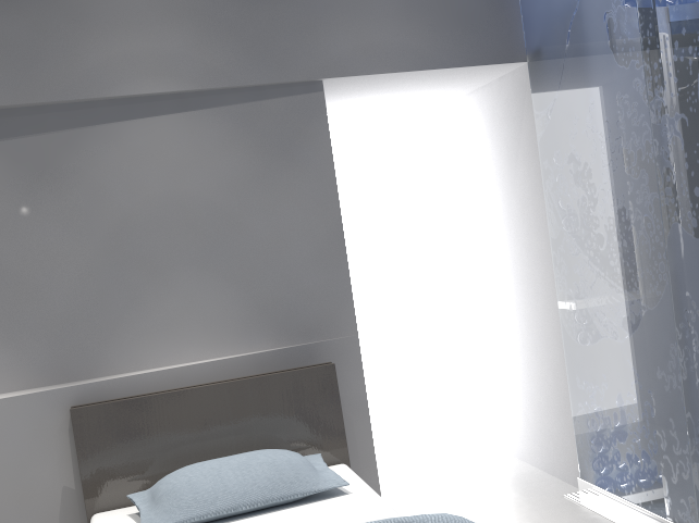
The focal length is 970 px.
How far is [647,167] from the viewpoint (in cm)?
344

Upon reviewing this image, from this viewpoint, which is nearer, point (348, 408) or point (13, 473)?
point (13, 473)

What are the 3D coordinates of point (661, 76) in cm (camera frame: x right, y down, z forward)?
(106, -63, 323)

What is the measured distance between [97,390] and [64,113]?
1.10 meters

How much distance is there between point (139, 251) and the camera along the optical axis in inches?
157

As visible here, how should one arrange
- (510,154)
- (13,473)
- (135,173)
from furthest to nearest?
(510,154), (135,173), (13,473)

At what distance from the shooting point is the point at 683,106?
123 inches

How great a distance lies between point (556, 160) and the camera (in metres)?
4.17

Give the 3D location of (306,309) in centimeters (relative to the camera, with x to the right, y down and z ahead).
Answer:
(-18, 21, 413)

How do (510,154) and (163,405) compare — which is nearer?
(163,405)

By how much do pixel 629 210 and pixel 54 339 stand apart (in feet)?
7.56

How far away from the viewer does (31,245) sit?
3.90 metres

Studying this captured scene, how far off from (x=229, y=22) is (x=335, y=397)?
160 centimetres

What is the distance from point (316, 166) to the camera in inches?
163

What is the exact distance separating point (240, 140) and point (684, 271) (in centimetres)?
188

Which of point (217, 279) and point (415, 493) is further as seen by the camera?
point (415, 493)

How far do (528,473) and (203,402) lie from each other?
1898mm

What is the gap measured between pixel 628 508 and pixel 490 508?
69 cm

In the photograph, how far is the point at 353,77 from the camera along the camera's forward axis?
4192 millimetres

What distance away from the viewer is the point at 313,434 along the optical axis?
12.8 ft

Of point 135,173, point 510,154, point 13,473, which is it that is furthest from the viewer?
point 510,154

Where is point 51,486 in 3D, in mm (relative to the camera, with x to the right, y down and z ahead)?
(-1139, 866, 3764)

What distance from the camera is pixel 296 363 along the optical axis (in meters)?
4.09
